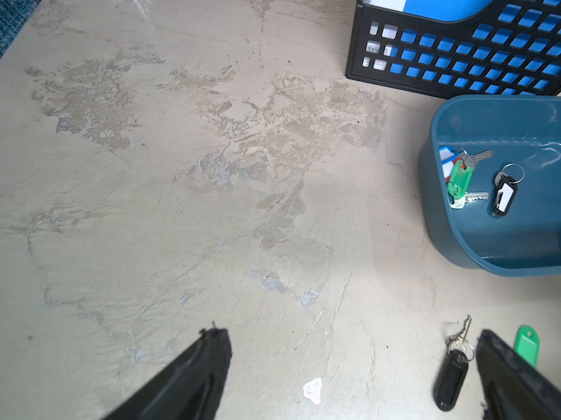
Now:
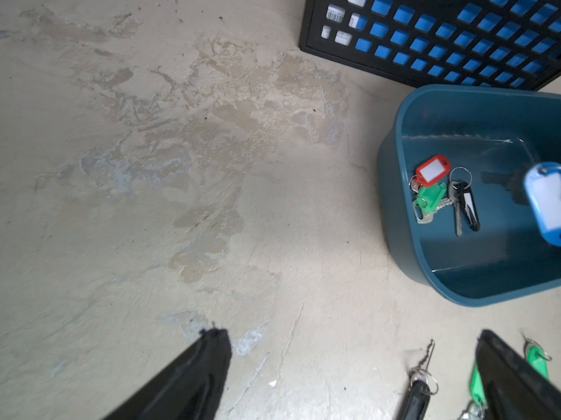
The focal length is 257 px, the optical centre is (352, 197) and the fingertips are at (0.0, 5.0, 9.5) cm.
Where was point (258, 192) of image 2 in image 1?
[315, 184]
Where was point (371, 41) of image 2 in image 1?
[402, 64]
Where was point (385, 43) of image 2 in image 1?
[414, 64]
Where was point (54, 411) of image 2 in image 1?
[180, 329]
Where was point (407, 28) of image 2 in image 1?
[431, 50]
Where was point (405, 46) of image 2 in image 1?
[431, 65]
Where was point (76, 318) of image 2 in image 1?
[194, 267]
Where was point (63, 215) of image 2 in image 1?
[188, 198]
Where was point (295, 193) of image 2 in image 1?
[343, 185]
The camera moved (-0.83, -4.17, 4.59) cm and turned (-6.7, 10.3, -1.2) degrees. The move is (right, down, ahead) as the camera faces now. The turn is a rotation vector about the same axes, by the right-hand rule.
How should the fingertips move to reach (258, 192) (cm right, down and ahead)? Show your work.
In image 1: (315, 184)
Lens distortion: small
Corrected for the turn = (315, 184) rotated by (6.7, -10.3, 1.2) degrees = (266, 151)
Disparity in y = 151 - 192 = -41 px
Pixels from centre = 151 - 197 = -46 px
Depth = (focal length · move down - pixels from centre · move ahead) / disparity = (257 · (-4.17) - (-46) · 4.59) / (-41) = (-1071.69 - (-211.14)) / (-41) = -860.55 / (-41) = 21.0 cm
Right of the camera = (x - centre x) · depth / focal length = (258 - 352) · 21.0 / 257 = -7.7 cm
Down from the camera = (y - centre y) · depth / focal length = (192 - 197) · 21.0 / 257 = -0.4 cm
Offset = (right, down, depth) - fingertips = (-7.7, -0.4, 21.0) - (0.0, 5.0, 9.5) = (-7.7, -5.4, 11.5) cm
Would the fingertips close on that exact spot? no
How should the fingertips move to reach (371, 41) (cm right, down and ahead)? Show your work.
In image 1: (402, 64)
Lens distortion: small, but non-square pixels can throw off triangulation
Depth ≈ 23.9 cm
Right of the camera ≈ 1.7 cm
Down from the camera ≈ -13.6 cm
Offset = (right, down, depth) - fingertips = (1.7, -13.6, 23.9) - (0.0, 5.0, 9.5) = (1.7, -18.6, 14.4) cm
Would the fingertips close on that exact spot? no
